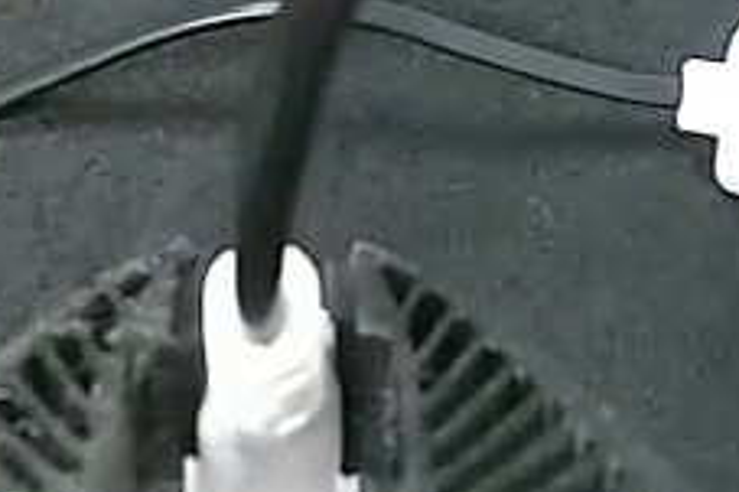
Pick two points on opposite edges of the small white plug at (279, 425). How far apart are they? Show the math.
True size ≈ 1.2 cm
Opposite edges: (200, 425), (340, 425)
Size in pixels = 340 − 200 = 140 px
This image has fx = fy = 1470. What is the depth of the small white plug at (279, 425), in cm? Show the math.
Distance = focal length × true size / size in pixels = 1470 × 1.2 / 140 = 12.6 cm
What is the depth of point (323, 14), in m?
0.091
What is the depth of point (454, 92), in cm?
25.0
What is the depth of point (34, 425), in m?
0.106
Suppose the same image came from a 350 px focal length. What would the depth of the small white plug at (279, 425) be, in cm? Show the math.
Distance = focal length × true size / size in pixels = 350 × 1.2 / 140 = 3.0 cm
